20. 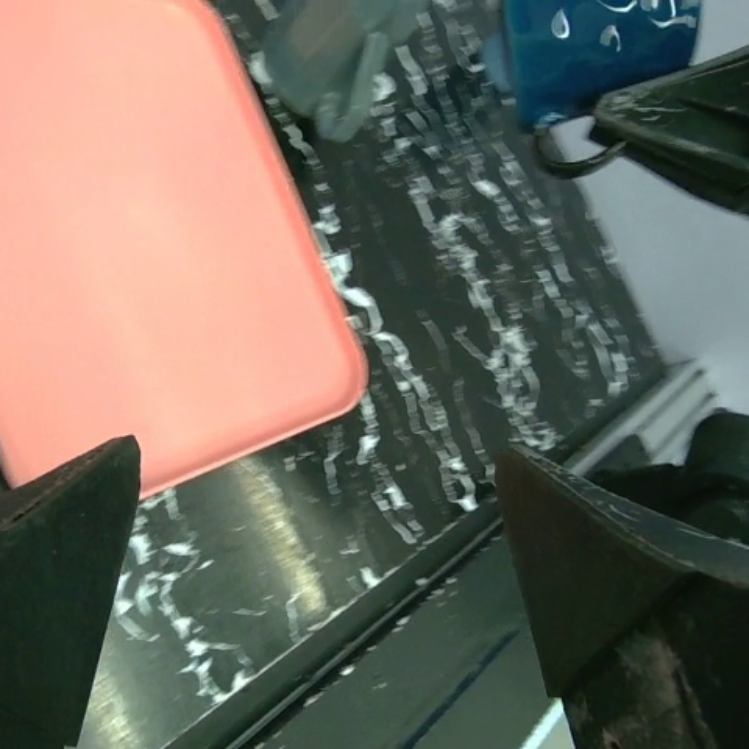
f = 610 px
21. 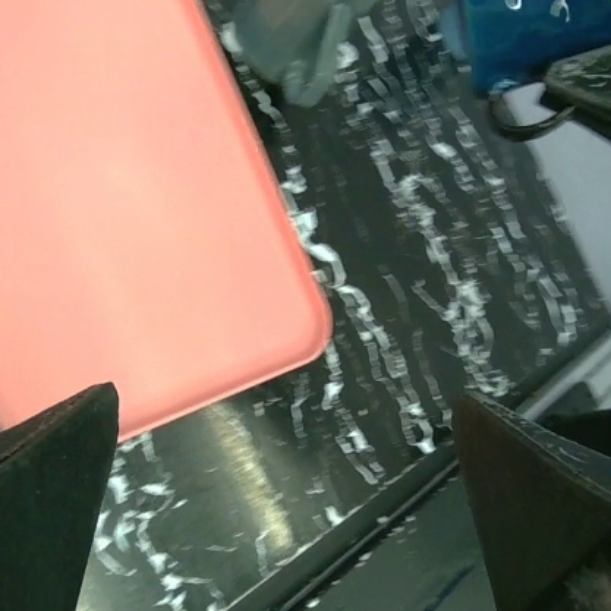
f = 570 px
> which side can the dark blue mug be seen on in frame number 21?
Right
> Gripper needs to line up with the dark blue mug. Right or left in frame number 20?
Right
